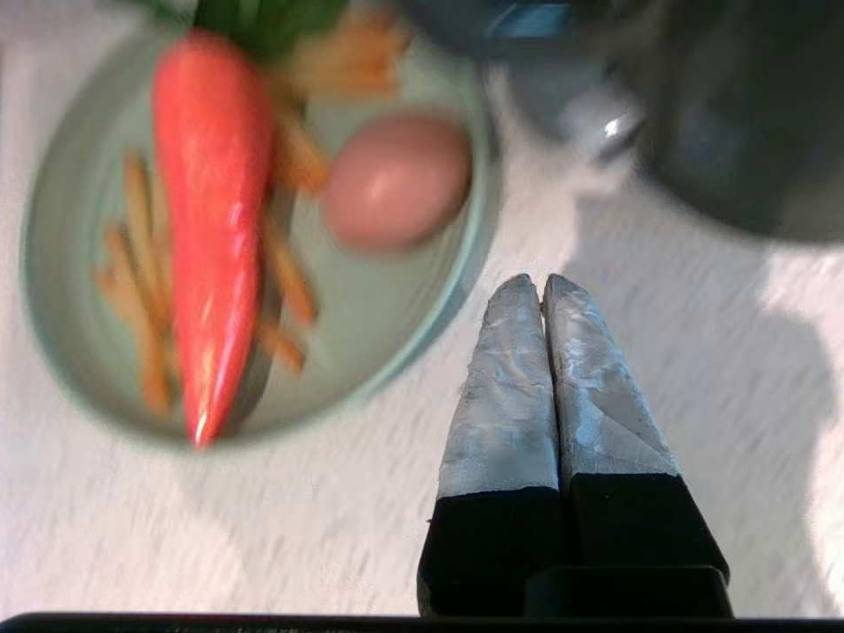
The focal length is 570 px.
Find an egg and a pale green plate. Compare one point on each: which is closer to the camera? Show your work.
Egg: pixel (396, 181), depth ~ 19.8 cm
Pale green plate: pixel (74, 351), depth ~ 24.3 cm
Compare the depths: 19.8 < 24.3
Closer to the camera: egg
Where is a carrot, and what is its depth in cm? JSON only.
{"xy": [210, 229], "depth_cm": 21.0}
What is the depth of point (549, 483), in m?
0.080
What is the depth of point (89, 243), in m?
0.261
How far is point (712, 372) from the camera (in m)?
0.183
